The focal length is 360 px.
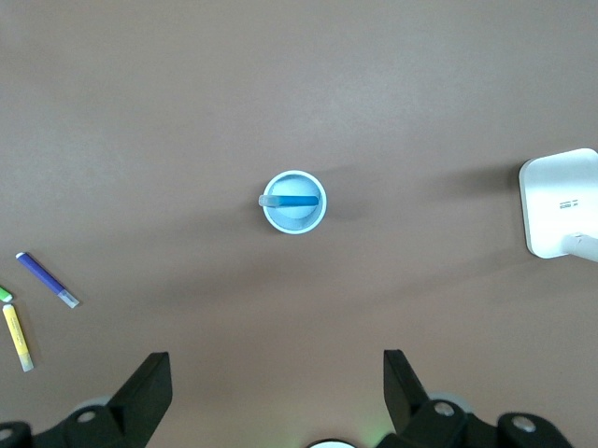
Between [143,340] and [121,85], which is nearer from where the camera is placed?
[121,85]

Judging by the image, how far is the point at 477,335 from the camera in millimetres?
644

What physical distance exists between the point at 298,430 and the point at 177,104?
0.635 meters

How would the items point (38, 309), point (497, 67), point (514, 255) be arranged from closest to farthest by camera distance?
point (497, 67), point (514, 255), point (38, 309)

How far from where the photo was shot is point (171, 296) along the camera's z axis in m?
0.646

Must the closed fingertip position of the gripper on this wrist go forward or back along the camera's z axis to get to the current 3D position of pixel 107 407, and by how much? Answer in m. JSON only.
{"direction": "back", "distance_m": 0.051}

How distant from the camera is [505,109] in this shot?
566 millimetres

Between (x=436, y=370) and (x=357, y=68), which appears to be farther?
(x=436, y=370)

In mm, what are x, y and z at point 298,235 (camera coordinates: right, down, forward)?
(-5, 17, 617)

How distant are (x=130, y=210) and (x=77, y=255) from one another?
0.132 m

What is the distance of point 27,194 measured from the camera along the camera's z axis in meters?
0.616

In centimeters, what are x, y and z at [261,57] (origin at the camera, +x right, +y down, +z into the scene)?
(-6.2, -26.2, 56.1)

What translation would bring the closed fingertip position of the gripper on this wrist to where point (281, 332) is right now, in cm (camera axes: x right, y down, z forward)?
(-2.4, 13.5, 49.0)

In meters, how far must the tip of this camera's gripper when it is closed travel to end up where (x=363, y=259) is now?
0.473

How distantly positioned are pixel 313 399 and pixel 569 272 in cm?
50.8

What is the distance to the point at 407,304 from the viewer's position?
0.636 meters

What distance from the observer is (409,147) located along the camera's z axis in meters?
0.582

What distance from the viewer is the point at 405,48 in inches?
21.74

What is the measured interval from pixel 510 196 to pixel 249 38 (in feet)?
1.612

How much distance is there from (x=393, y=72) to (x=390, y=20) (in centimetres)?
7.6

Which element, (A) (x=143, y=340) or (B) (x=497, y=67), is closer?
(B) (x=497, y=67)

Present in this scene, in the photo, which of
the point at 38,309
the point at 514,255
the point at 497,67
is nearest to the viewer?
the point at 497,67

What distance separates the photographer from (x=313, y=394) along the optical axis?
678mm

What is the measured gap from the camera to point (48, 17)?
21.96 inches

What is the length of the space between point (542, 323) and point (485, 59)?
462 mm

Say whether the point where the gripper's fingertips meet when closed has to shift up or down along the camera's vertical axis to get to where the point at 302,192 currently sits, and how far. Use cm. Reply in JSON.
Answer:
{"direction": "up", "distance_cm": 11.3}

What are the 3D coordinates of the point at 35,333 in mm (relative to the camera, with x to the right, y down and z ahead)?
(-497, 202, 669)
